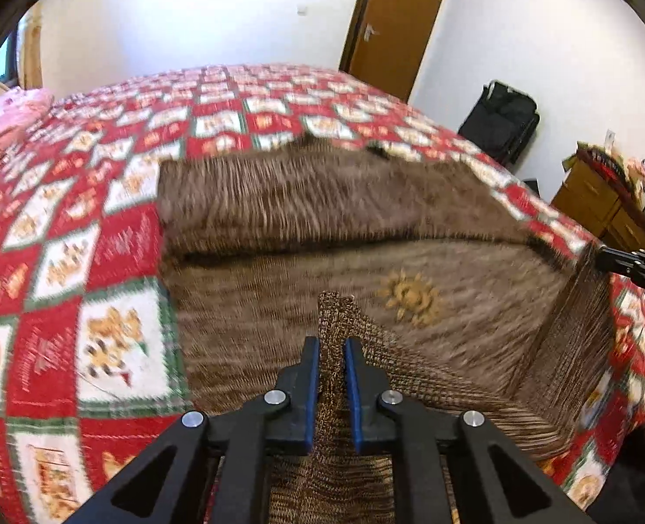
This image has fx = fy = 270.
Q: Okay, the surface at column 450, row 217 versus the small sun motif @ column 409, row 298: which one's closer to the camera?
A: small sun motif @ column 409, row 298
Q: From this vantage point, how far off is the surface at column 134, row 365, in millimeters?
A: 125
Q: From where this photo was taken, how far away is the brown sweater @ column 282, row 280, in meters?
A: 0.185
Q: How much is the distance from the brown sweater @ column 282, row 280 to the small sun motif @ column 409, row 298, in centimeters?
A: 9.5
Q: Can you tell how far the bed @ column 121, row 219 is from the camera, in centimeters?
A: 20.6
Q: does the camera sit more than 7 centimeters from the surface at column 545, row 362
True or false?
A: true
